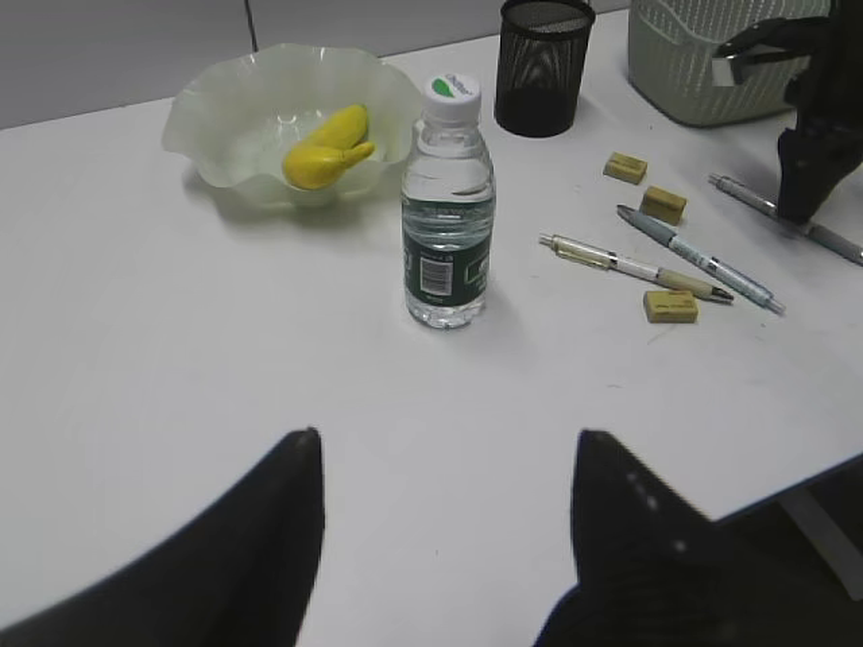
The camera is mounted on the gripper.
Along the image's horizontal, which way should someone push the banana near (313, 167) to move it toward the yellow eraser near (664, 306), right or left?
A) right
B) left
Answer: A
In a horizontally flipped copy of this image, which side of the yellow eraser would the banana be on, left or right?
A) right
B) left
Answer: A
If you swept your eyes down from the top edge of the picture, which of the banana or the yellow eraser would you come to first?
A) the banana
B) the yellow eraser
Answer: A
